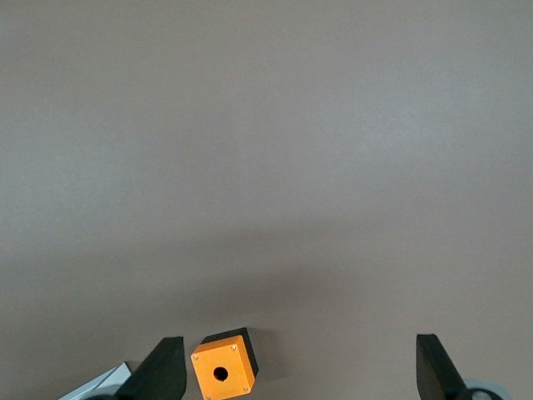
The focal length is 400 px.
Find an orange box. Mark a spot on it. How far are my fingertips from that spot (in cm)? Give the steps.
Where the fingertips would meet: at (301, 341), depth ≈ 16.4 cm
Orange box: at (224, 359), depth ≈ 56.7 cm
Ahead = object depth - fingertip depth = 56.7 - 16.4 = 40.3 cm
Right of the fingertips ≈ -13.8 cm
Down from the fingertips ≈ 17.4 cm
Total distance = √(ahead² + right² + down²) = √(40.3² + (-13.8)² + 17.4²) = 46.0 cm
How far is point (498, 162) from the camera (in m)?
0.599
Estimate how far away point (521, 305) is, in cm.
61.3
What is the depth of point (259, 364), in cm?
63.3
